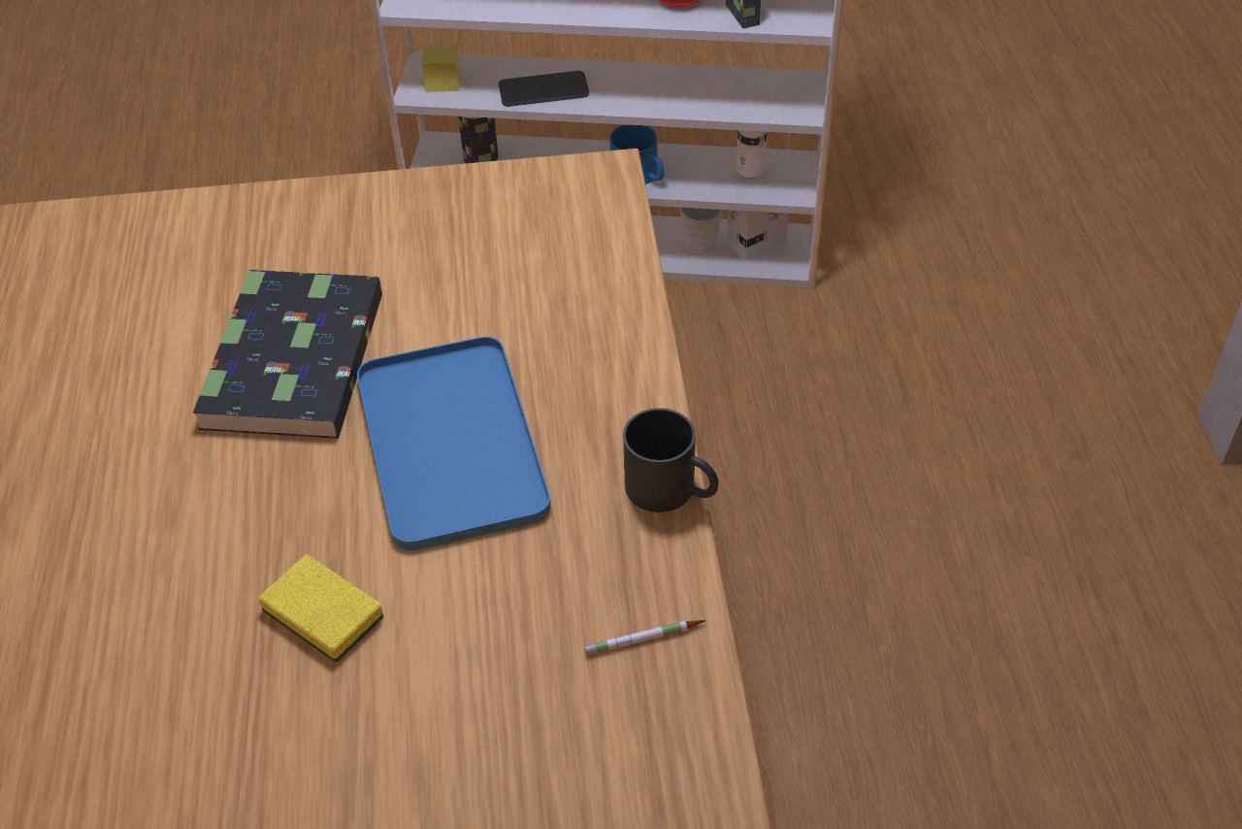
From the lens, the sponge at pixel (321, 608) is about 1.56 m away.
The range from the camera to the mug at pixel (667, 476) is 1.62 m.
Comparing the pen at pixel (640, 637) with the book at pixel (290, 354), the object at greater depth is the book.
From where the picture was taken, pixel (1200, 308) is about 2.79 m away.
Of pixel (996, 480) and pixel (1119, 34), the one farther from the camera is pixel (1119, 34).
